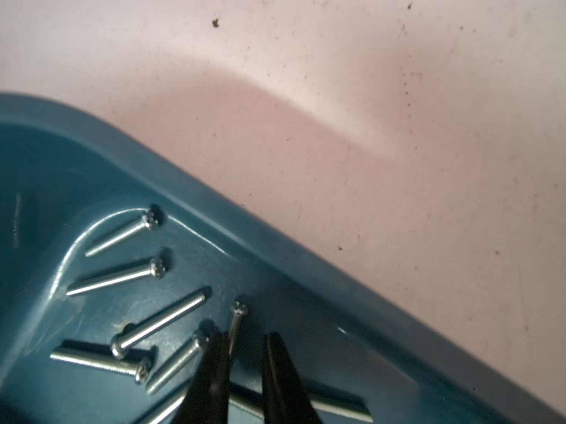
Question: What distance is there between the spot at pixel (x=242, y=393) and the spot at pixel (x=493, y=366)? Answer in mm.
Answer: 113 mm.

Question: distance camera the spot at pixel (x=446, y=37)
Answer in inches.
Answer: 4.8 in.

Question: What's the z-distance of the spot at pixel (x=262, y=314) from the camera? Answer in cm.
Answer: 10.3 cm.

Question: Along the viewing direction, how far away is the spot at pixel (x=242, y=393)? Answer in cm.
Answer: 10.2 cm.

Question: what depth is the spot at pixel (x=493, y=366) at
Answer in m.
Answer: 0.121 m.

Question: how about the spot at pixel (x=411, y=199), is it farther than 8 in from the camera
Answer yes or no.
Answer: No.

